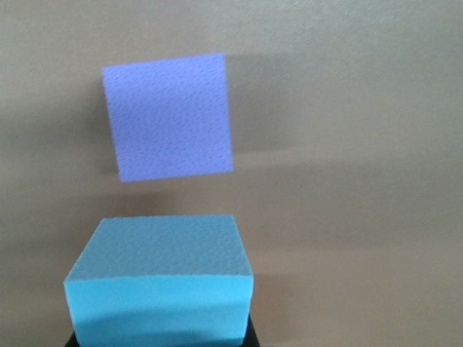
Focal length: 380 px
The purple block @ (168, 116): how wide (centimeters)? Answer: 5.9
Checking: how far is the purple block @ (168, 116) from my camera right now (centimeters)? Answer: 18.6
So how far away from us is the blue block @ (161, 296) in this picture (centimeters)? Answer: 12.1
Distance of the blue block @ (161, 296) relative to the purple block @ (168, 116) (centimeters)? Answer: 9.6
